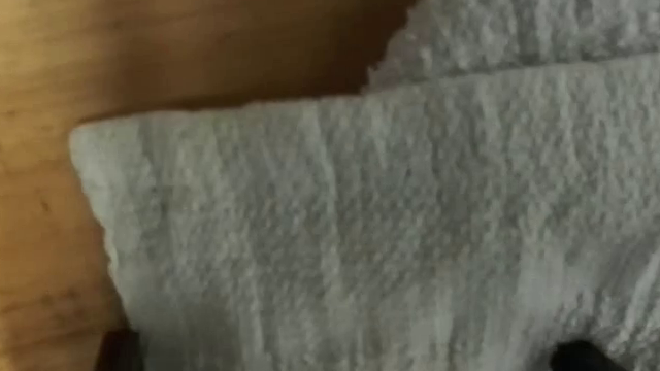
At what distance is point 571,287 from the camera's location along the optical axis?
145 millimetres

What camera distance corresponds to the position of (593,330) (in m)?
0.149

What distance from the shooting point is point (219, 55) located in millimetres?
132

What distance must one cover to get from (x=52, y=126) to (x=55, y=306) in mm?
38

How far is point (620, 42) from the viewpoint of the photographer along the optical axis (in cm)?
13.6

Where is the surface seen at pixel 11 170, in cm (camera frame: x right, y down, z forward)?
(-5.9, -0.3, 13.4)

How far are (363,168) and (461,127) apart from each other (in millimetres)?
17

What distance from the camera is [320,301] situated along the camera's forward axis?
0.454 feet

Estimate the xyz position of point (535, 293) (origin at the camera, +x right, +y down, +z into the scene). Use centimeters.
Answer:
(3.6, 2.0, 14.3)

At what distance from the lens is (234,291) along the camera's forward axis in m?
0.137

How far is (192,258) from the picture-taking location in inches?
5.32

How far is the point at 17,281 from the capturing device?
0.142 meters

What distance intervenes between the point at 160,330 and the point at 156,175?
0.030 metres

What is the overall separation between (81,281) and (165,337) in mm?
21

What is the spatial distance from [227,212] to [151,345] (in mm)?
31

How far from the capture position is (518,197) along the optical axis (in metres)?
0.137

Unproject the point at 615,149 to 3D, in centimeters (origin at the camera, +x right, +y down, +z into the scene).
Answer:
(4.6, -0.5, 13.7)

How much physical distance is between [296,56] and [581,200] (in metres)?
0.054
